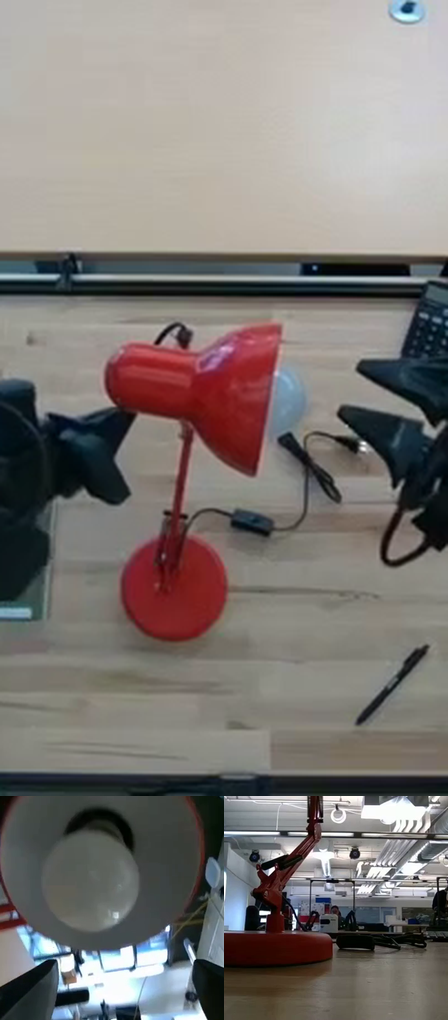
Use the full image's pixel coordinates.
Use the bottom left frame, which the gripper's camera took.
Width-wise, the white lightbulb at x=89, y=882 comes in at 5.0 cm.
